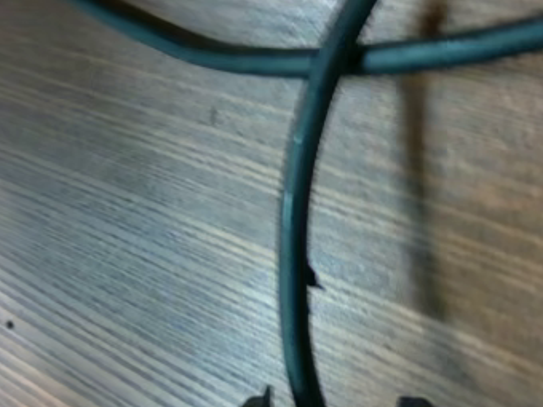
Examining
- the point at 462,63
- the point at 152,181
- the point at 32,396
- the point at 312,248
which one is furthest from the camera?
the point at 32,396

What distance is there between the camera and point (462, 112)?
91mm

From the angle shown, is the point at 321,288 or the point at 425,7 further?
the point at 321,288

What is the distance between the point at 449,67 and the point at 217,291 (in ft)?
0.268

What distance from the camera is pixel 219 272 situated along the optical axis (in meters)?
0.136

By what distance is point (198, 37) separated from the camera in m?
0.119

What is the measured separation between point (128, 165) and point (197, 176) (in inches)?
0.92

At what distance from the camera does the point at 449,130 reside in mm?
93

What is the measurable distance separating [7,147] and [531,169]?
15.2 cm

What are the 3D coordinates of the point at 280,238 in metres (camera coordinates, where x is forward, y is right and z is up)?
(0.112, 0.002, -0.008)

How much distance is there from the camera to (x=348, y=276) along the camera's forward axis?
0.375 feet

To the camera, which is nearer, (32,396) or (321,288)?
(321,288)

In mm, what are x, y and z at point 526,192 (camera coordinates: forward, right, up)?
(88, 46, 2)

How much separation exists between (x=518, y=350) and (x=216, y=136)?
81 mm

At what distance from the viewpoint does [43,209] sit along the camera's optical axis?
17.1 centimetres

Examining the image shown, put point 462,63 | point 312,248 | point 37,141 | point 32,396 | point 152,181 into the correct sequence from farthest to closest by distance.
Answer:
1. point 32,396
2. point 37,141
3. point 152,181
4. point 312,248
5. point 462,63

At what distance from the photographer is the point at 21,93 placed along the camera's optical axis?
0.160 metres

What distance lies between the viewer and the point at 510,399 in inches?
3.95

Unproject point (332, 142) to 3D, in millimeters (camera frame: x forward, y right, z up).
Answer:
(108, 13, 12)

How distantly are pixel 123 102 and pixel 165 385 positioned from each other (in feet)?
0.282

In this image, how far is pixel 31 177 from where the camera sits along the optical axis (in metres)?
0.169

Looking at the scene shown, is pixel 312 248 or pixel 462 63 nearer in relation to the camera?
pixel 462 63
